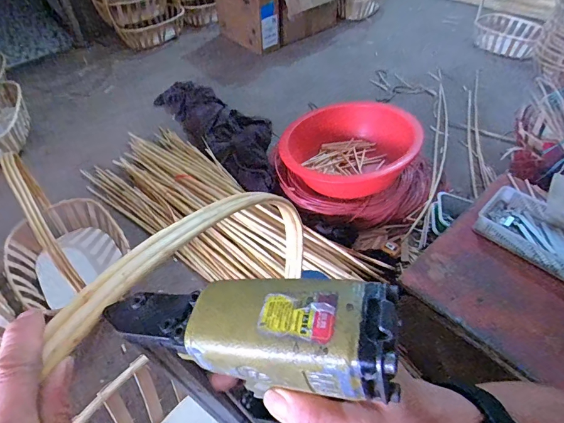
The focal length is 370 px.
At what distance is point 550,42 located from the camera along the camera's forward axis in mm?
2018

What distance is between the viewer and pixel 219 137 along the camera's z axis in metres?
1.484

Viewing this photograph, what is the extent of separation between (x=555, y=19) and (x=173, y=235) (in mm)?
2507

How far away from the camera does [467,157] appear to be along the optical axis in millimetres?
1515

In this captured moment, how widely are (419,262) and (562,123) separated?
66.6 centimetres

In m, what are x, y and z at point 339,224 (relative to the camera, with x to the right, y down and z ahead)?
(0.186, 0.042, 1.189)

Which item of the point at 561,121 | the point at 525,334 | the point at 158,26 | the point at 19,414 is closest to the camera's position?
the point at 19,414

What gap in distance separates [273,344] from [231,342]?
21 millimetres

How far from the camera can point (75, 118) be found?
1.705m

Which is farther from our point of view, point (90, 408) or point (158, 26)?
point (158, 26)

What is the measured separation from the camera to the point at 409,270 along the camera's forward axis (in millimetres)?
818

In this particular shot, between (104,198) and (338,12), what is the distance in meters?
1.895

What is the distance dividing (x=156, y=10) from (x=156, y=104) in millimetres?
845

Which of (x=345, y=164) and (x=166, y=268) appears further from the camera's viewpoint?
(x=345, y=164)

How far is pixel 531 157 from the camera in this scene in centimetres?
119.8

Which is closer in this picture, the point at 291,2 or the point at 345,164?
the point at 345,164

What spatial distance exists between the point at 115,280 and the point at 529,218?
1008 mm

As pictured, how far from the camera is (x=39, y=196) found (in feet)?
3.690

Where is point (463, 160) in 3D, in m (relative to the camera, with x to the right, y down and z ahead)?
(0.737, -0.205, 1.489)

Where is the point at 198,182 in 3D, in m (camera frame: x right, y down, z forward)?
(-0.290, -0.099, 1.271)

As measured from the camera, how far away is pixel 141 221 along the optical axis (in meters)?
1.221

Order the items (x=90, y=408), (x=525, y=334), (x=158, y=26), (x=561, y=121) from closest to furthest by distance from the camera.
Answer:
1. (x=90, y=408)
2. (x=525, y=334)
3. (x=561, y=121)
4. (x=158, y=26)

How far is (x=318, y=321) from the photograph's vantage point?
0.156m
